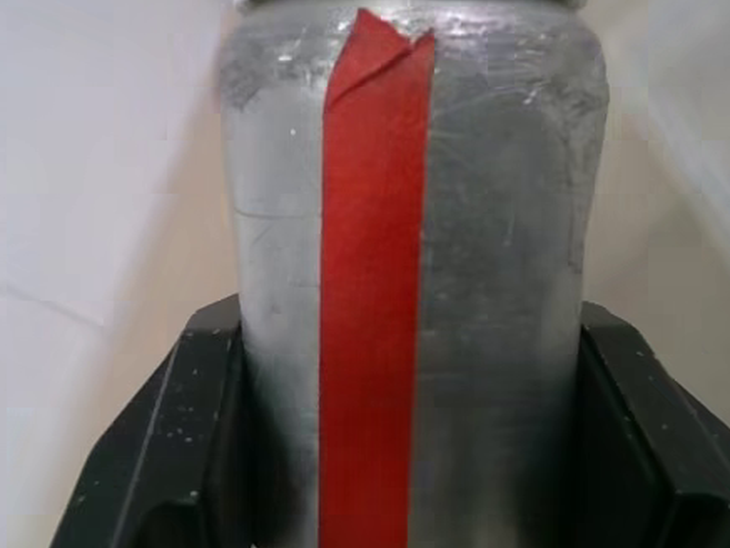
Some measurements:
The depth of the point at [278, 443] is 71 millimeters.
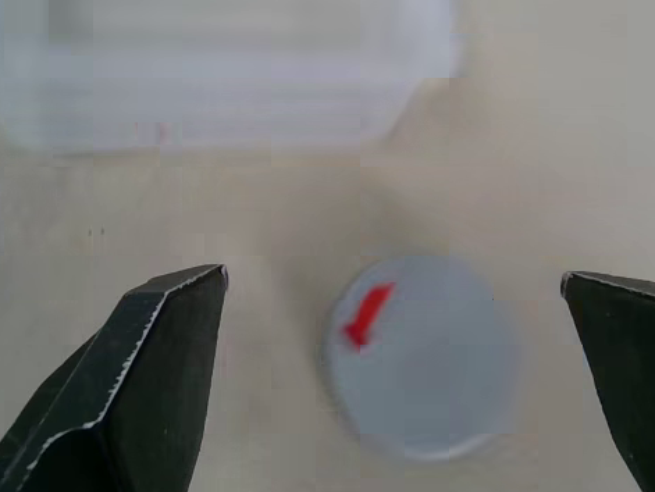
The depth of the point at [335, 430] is 146 millimeters.
